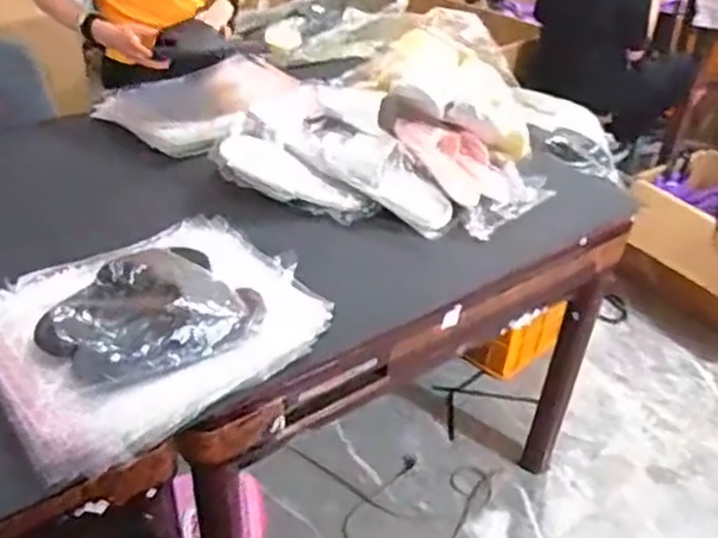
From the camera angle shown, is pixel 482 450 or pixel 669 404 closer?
pixel 482 450

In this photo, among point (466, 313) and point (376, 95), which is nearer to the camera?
point (466, 313)

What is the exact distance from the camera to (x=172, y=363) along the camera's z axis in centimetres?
99.1

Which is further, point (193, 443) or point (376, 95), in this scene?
point (376, 95)

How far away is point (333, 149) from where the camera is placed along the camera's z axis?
1450mm

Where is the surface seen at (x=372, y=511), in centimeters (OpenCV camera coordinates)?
(3.5, 62.5, 189.4)

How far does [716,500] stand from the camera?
6.678 ft

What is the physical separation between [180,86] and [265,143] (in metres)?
0.52

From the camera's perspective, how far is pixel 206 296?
1.06 meters

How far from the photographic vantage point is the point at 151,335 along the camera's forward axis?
0.99 metres

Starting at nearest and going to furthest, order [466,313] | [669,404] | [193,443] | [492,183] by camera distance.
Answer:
[193,443], [466,313], [492,183], [669,404]

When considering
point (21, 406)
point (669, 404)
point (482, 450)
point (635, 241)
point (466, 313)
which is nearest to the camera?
point (21, 406)

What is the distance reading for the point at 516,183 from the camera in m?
1.48

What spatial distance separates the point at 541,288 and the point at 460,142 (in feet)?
1.08

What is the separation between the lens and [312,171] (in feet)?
4.47

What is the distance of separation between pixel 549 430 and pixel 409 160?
85.5cm

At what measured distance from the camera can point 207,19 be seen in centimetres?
163.1

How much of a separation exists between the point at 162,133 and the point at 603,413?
4.824 ft

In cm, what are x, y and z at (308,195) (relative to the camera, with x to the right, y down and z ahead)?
(-9.4, -13.6, 136.6)

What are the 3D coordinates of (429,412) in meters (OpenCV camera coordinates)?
(0.198, 0.401, 2.053)

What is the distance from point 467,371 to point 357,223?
103.9cm

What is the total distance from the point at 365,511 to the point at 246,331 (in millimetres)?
1012

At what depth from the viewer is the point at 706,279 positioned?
7.995 ft
